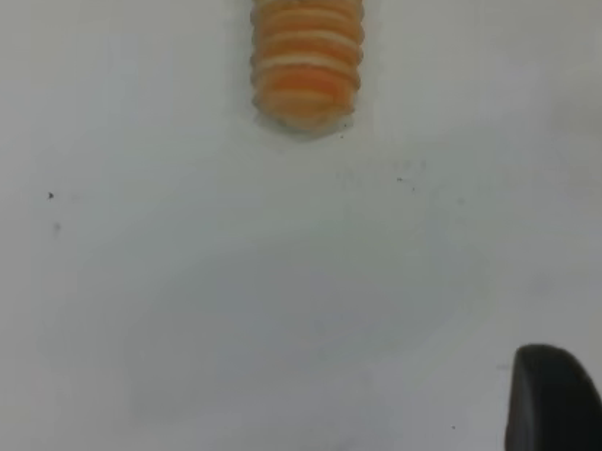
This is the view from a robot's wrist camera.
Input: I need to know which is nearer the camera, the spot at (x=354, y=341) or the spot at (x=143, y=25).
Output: the spot at (x=354, y=341)
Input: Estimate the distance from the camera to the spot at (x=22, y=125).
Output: about 52.8 centimeters
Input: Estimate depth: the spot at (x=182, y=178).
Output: about 50.1 centimeters
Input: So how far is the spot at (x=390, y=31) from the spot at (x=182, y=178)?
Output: about 15.2 centimeters
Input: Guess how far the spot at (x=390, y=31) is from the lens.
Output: about 52.9 centimeters
